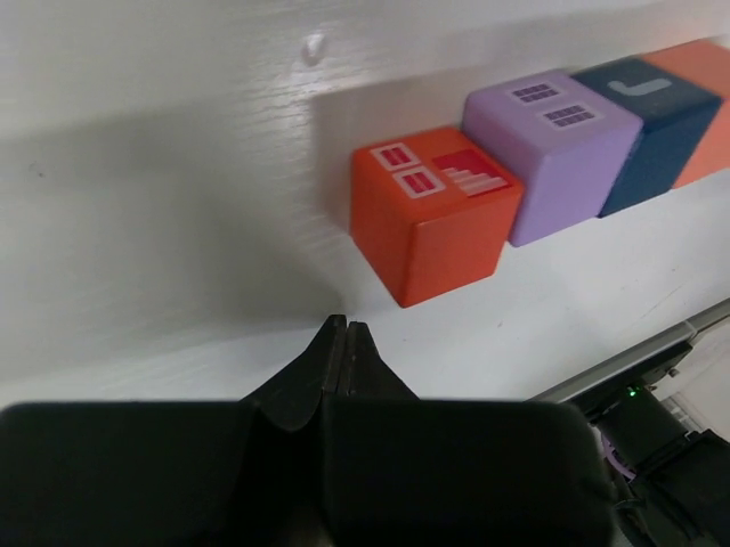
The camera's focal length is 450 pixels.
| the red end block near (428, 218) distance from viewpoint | 4 inches |
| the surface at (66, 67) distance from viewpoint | 3 inches |
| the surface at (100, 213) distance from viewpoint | 3 inches |
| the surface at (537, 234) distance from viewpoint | 5 inches |
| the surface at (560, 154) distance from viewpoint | 4 inches |
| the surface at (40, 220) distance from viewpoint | 3 inches |
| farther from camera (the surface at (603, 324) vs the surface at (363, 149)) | the surface at (603, 324) |
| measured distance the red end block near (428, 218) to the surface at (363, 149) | 1 inch |
